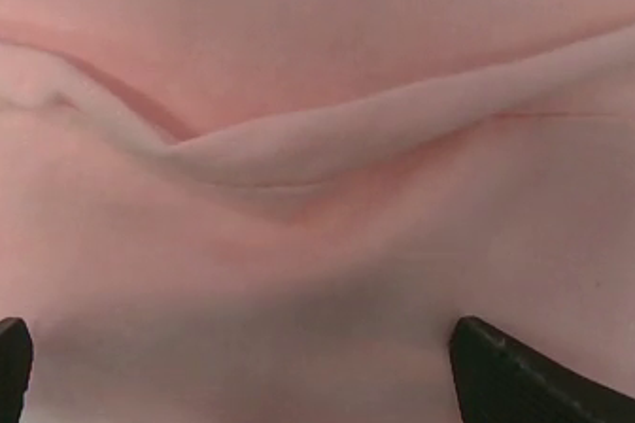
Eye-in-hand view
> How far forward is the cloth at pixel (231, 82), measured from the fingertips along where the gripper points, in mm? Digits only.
45
